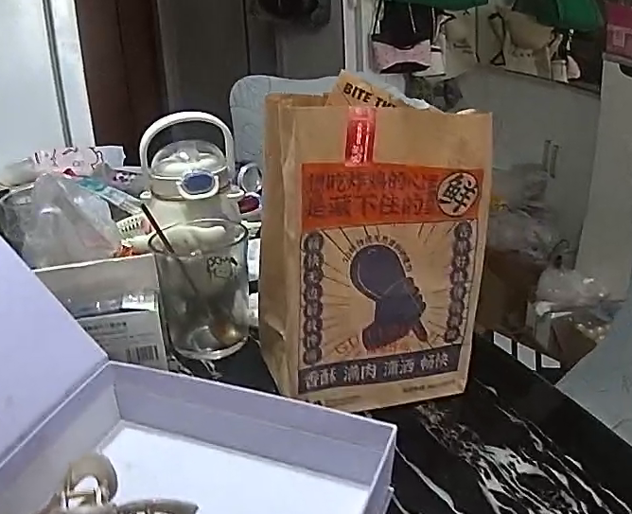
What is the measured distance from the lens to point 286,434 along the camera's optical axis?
380 millimetres

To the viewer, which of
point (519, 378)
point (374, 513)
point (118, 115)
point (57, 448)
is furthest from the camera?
point (118, 115)

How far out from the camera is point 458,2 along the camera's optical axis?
1899 millimetres

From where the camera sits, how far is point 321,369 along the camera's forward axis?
0.419 meters

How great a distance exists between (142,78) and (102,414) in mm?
3730

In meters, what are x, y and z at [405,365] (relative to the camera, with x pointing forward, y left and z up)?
(0.440, -0.069, -0.082)

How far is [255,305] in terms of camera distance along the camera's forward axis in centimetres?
57.9

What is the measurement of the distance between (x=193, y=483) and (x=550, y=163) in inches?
87.32

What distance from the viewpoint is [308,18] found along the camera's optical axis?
2.189 meters

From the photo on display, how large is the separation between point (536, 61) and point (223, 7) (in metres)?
1.744

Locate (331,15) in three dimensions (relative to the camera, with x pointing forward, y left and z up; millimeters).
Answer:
(2068, -80, 921)

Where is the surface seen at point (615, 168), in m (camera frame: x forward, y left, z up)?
(1.642, -0.925, 0.331)

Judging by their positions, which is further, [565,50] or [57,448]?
[565,50]

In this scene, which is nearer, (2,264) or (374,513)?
(374,513)

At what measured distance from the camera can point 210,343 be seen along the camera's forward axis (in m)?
0.521

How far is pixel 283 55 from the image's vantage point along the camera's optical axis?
8.428 ft

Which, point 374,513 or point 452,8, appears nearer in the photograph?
point 374,513

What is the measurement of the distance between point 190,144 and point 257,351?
22.7cm

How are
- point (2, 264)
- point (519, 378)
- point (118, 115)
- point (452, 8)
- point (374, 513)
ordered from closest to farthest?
1. point (374, 513)
2. point (2, 264)
3. point (519, 378)
4. point (452, 8)
5. point (118, 115)

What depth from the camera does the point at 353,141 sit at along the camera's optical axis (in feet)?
1.199

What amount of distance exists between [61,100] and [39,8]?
18.5 cm

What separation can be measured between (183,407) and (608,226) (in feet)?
5.473

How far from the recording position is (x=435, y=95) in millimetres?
2203
